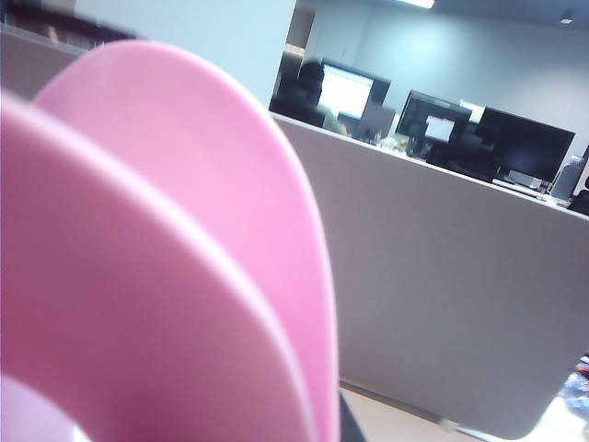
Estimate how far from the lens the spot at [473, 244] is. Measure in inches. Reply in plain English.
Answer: Relative to the camera, the spot at [473, 244] sits at a depth of 19.2 in.
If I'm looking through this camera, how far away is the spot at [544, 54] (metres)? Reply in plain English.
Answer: The camera is separated from the spot at [544, 54] by 4.387 m.
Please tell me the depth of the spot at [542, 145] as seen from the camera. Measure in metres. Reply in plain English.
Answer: From the lens, the spot at [542, 145] is about 3.133 m away.
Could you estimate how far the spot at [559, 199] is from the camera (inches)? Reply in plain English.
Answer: The spot at [559, 199] is at a depth of 126.1 in.
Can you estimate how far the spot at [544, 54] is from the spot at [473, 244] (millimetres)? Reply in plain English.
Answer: As the crow flies, the spot at [473, 244] to the spot at [544, 54] is 4879 mm.
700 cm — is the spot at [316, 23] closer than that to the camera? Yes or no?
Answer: yes
